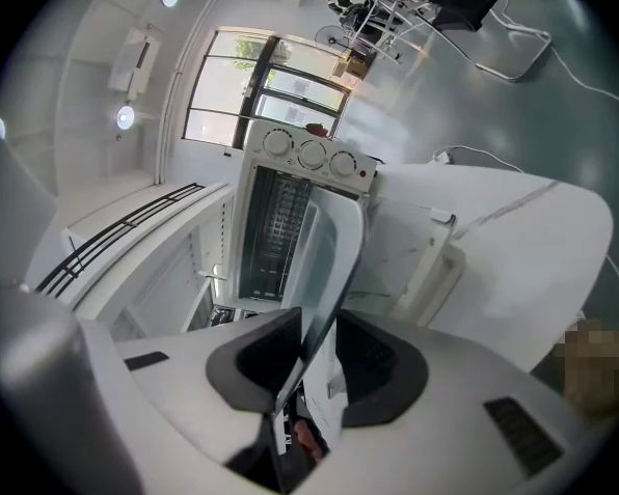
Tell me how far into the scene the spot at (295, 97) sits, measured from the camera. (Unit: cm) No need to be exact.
311
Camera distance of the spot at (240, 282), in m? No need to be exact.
0.37
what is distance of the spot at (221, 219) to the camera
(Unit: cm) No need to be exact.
459
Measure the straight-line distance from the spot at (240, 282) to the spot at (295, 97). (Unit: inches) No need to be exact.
193
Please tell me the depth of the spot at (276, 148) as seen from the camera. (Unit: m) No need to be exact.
0.24
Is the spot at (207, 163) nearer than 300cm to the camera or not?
No
